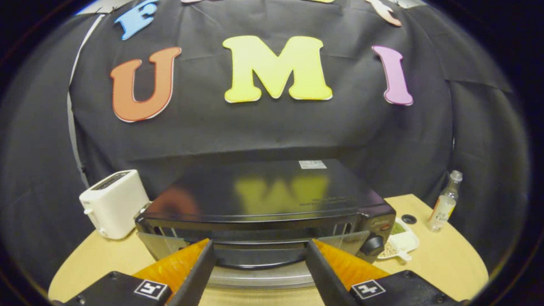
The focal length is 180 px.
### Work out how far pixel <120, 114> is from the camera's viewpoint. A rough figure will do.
51cm, roughly.

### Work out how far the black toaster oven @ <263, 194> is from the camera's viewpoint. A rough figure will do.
25cm, roughly.

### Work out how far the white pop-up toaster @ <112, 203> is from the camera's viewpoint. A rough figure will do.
32cm, roughly.

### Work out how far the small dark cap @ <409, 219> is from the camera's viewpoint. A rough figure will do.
40cm, roughly.

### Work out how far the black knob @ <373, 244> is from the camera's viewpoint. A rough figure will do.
19cm, roughly.

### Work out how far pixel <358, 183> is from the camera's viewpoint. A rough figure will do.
28cm, roughly.

